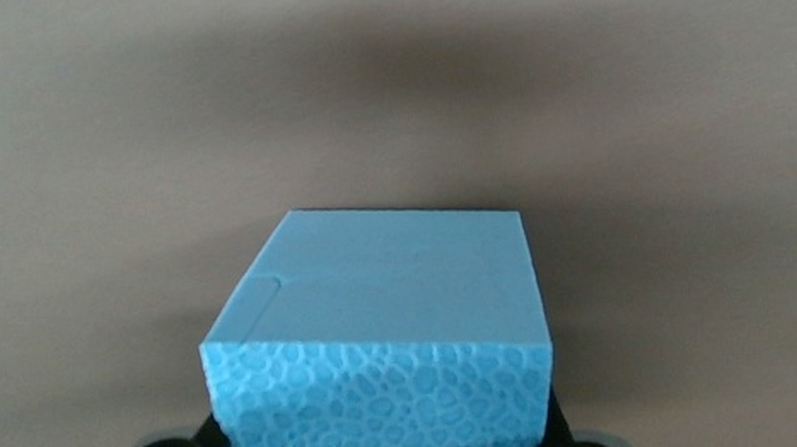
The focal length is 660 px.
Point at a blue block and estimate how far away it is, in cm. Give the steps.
Pixel: (376, 355)
Edge pixels: (207, 377), (550, 377)
Size in the image = 550 − 207 = 343 px
Physical size ≈ 6.2 cm
Distance from the camera = focal length × physical size / size in the image = 660 × 6.2 / 343 = 11.9 cm
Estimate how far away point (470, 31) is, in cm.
15.8
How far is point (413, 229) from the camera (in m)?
0.17
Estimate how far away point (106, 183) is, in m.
0.17
